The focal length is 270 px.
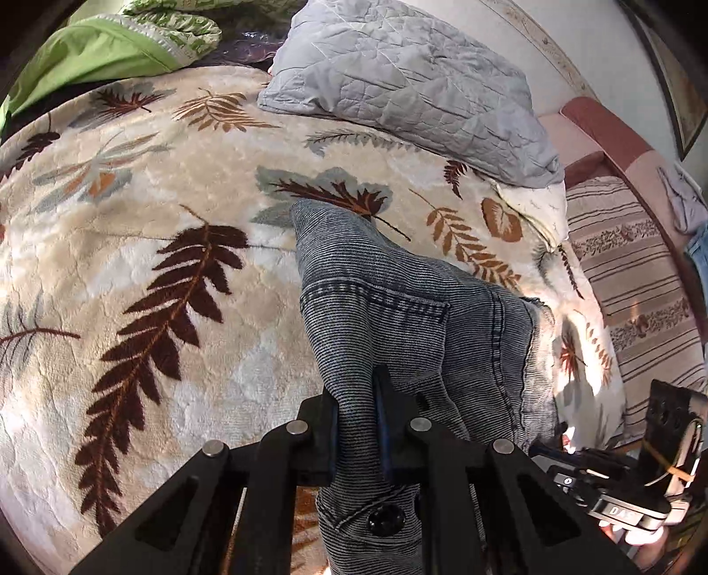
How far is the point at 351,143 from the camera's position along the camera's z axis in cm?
33.0

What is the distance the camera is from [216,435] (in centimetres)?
10.8

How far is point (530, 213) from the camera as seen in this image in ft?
1.490

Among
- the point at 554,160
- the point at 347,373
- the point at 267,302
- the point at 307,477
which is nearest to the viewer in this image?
the point at 307,477

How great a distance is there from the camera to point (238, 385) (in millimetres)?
127

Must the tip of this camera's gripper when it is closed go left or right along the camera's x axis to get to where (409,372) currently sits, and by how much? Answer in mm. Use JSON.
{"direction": "right", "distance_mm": 27}

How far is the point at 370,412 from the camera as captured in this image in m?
0.095

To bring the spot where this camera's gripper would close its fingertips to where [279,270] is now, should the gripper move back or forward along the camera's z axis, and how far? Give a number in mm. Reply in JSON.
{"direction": "forward", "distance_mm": 45}

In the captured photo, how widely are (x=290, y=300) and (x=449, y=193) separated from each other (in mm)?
323

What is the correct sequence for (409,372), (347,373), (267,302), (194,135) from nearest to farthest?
(347,373), (409,372), (267,302), (194,135)

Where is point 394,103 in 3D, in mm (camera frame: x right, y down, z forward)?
(65, -313, 334)

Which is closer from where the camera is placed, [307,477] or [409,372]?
[307,477]

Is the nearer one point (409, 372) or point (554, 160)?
point (409, 372)

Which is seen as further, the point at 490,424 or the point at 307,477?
the point at 490,424

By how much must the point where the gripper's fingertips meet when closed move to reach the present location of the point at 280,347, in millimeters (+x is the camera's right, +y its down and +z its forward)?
(-41, -10, 18)

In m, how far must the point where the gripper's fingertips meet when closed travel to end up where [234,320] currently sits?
0.073

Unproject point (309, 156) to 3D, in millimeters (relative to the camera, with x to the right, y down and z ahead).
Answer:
(-49, -167, 271)

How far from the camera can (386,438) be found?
0.246 feet

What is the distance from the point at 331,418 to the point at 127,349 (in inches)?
4.50

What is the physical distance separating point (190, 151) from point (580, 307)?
63.0 centimetres

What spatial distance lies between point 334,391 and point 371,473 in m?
0.035

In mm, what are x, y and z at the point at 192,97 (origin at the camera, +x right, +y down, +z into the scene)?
(-229, -295, 252)

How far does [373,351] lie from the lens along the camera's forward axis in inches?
4.65

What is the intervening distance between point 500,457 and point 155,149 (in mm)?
331

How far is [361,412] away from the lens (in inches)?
3.73

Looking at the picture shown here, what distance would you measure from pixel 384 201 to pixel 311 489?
0.267 meters

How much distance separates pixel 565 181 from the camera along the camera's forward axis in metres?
0.610
